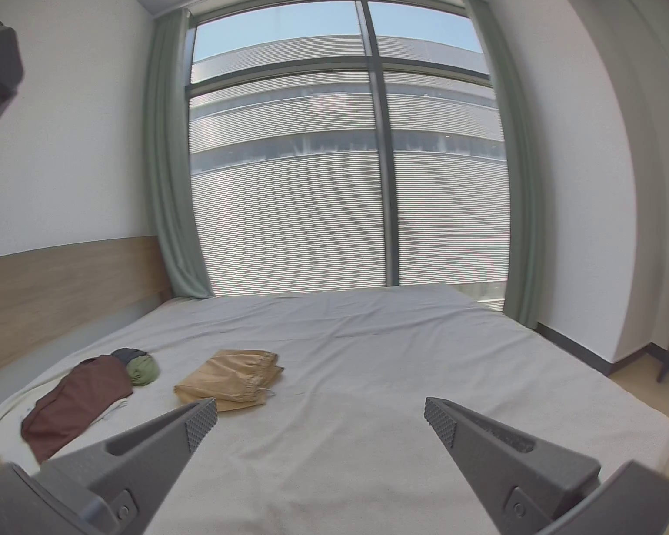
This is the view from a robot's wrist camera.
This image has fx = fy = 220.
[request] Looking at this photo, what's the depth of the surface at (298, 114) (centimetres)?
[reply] 144.2 cm.
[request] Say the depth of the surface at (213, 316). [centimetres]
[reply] 104.9 cm.
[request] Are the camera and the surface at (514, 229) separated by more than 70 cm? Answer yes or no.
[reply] Yes.
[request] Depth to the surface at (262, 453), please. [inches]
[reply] 12.7 in.
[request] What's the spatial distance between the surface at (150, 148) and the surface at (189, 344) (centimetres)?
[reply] 140.6 cm.
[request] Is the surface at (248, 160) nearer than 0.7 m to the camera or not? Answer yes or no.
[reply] No.
